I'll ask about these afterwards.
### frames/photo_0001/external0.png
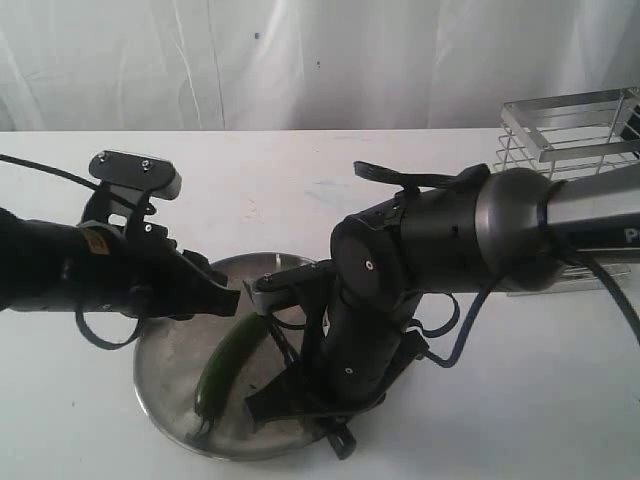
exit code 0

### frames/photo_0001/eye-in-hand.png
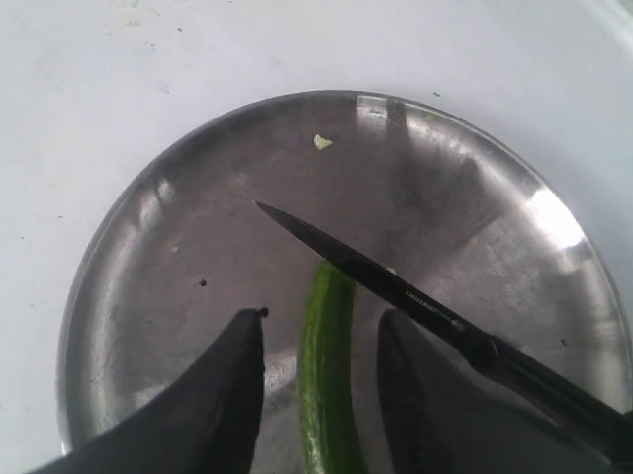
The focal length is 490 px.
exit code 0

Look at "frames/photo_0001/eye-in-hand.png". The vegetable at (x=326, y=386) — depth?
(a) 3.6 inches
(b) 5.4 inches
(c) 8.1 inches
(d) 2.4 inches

(c)

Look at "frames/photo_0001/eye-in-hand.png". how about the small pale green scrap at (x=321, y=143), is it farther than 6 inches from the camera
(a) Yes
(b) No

(a)

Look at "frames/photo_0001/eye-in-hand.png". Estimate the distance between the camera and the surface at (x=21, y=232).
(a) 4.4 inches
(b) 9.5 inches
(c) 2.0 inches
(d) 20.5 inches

(b)

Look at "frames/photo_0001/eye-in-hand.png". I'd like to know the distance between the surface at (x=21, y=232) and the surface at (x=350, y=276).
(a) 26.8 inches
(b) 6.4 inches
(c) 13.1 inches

(b)

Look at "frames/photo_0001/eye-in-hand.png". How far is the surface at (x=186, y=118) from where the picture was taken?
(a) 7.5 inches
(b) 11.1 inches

(b)

